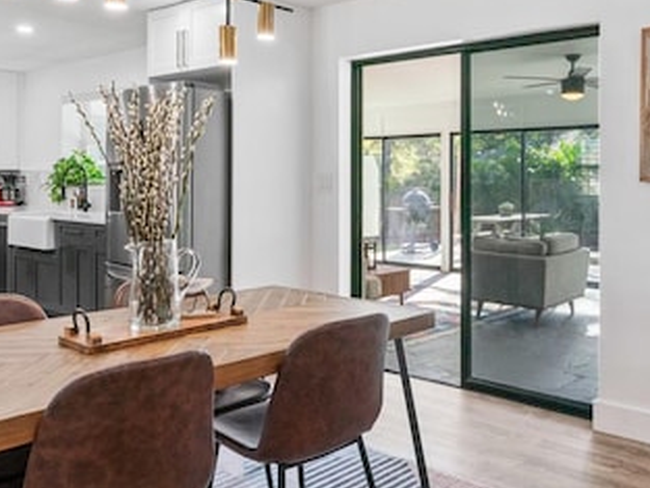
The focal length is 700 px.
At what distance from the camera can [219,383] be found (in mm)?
1989

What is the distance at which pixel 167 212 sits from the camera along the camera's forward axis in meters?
2.24

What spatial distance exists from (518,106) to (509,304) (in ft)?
3.81

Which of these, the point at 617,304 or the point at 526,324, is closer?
the point at 617,304

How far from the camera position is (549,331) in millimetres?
3907

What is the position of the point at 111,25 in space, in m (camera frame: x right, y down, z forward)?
(-1.62, -1.70, 5.60)

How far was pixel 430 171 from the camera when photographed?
18.4 feet

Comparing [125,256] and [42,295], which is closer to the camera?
[125,256]

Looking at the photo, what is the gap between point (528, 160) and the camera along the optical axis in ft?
12.5

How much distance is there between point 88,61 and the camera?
23.5 ft

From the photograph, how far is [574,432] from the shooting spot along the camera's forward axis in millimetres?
3394

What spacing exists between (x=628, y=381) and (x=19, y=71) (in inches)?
284

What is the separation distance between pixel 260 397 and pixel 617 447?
1709 millimetres

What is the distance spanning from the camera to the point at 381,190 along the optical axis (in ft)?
17.7

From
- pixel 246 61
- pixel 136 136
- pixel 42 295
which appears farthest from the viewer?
pixel 42 295

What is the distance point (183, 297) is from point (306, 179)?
8.01 feet

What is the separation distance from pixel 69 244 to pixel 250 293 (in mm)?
3498

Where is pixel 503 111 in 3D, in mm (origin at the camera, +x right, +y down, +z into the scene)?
(1038, -771, 3891)

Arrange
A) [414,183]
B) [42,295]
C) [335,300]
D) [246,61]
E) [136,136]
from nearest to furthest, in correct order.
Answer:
[136,136], [335,300], [246,61], [414,183], [42,295]

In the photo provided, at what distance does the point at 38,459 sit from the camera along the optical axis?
1.60 meters

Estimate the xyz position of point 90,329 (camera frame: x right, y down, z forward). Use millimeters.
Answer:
(-702, 252, 2325)

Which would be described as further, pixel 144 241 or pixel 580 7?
pixel 580 7

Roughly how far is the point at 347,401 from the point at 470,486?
992mm
